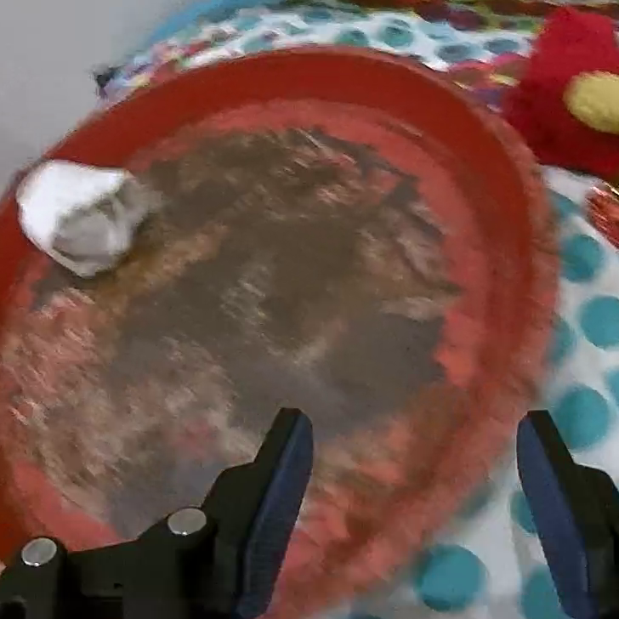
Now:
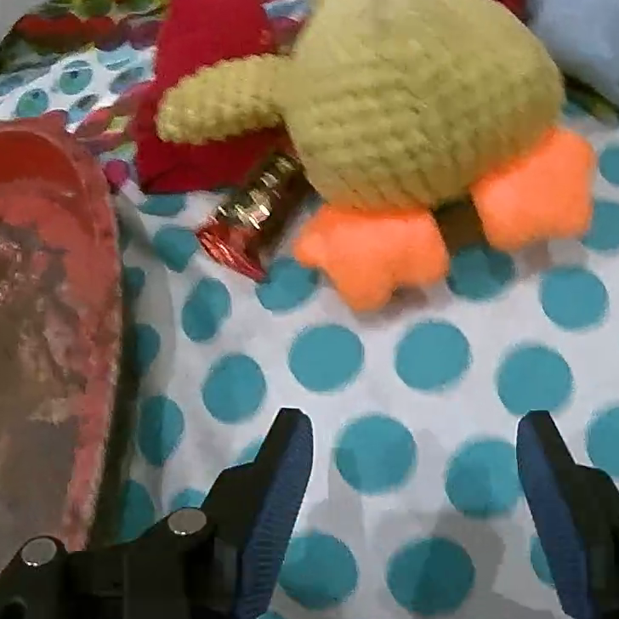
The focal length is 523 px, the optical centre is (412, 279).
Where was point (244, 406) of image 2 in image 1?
[612, 337]
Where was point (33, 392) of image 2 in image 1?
[384, 287]
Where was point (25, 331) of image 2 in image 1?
[370, 233]
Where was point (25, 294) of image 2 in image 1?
[368, 202]
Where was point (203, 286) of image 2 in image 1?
[580, 240]
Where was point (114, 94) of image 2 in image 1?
[444, 62]
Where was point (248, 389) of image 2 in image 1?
[617, 325]
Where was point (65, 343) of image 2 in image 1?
[426, 253]
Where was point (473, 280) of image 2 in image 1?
out of view
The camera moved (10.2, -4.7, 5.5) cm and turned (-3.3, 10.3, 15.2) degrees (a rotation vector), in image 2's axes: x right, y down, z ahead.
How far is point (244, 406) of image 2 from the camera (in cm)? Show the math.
Match in image 1: (612, 337)
Lens distortion: too large to triangulate
Depth ~ 16.0 cm
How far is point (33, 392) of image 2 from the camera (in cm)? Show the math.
Match in image 1: (384, 287)
Lens distortion: too large to triangulate
Depth ~ 16.9 cm
